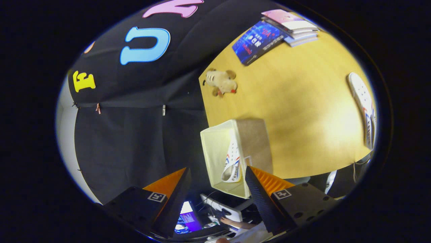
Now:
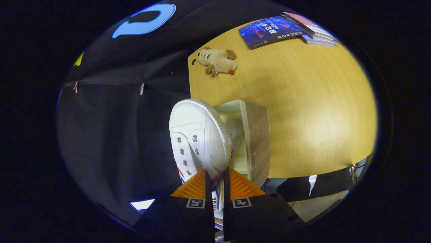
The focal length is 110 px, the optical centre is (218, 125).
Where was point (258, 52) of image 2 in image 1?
[252, 68]
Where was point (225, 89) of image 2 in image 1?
[232, 107]
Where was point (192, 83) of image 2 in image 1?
[206, 103]
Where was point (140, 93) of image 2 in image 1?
[163, 114]
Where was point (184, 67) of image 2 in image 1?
[197, 87]
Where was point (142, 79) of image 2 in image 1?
[163, 101]
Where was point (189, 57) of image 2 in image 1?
[199, 78]
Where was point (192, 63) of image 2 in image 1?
[203, 84]
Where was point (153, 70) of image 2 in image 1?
[170, 92]
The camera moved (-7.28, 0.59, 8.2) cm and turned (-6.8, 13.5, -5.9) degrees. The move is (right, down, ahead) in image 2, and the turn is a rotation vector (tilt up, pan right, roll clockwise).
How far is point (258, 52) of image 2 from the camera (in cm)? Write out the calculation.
Same point in image 1: (252, 68)
Lens distortion: too large to triangulate
Depth ≈ 31.6 cm
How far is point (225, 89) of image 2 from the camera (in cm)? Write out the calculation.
Same point in image 1: (232, 107)
Lens distortion: too large to triangulate
Depth ≈ 43.7 cm
